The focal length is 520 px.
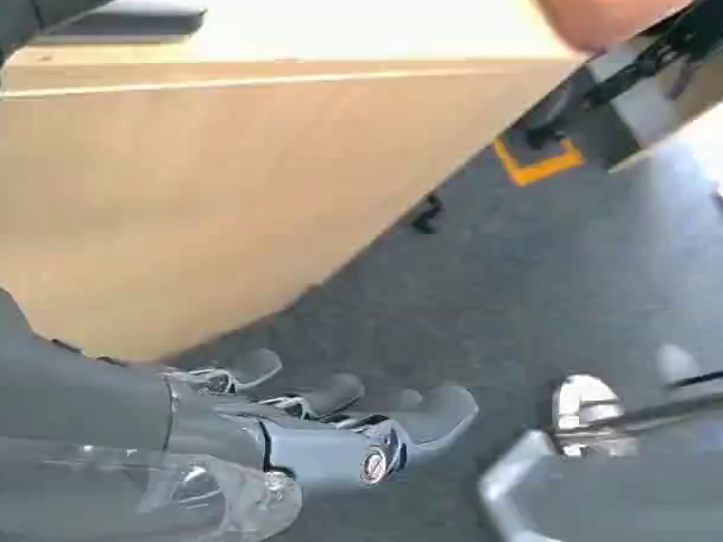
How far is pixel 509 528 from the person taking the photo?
3.486 feet

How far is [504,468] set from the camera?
1.112m

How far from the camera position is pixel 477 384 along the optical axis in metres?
1.231

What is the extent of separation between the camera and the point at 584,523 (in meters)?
0.984

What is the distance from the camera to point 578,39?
516 mm

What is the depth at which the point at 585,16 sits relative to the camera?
498 millimetres

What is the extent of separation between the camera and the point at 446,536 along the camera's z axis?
101.3cm

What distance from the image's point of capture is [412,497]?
1.001 metres

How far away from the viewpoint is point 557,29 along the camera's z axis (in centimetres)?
52.1
